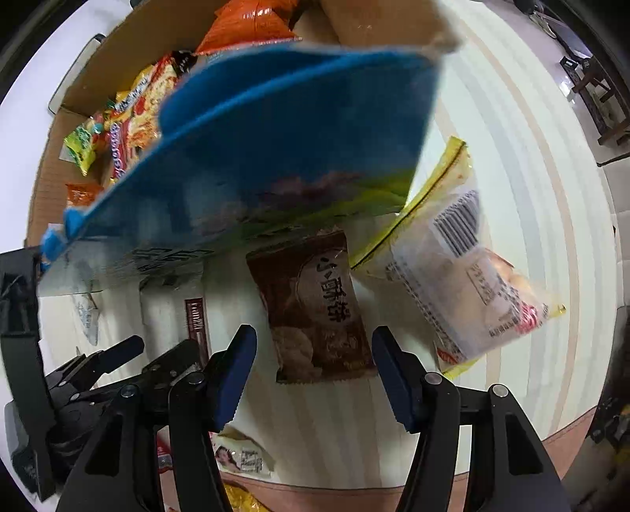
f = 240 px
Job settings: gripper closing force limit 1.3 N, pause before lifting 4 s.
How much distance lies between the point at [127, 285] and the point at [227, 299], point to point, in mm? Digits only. 142
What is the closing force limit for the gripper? 1.3 N
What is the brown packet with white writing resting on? It is lying on the pale striped surface of a round table.
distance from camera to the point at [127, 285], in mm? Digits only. 206
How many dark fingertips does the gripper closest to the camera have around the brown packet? Two fingertips
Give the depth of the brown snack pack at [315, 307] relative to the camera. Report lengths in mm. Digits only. 148
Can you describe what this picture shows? A black gripper reaches over a round striped table scattered with wrapped snacks, beside an open box with a blue side that holds more packets.
